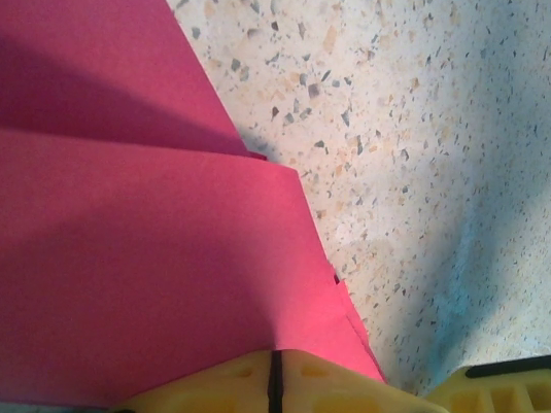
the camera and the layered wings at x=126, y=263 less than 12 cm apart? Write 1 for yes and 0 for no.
1
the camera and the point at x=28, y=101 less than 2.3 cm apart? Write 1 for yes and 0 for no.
0
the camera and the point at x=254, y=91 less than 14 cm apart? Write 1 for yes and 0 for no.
1
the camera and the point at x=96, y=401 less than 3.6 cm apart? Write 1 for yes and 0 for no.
0
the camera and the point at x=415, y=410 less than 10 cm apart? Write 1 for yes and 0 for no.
1
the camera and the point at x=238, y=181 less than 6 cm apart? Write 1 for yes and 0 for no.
0
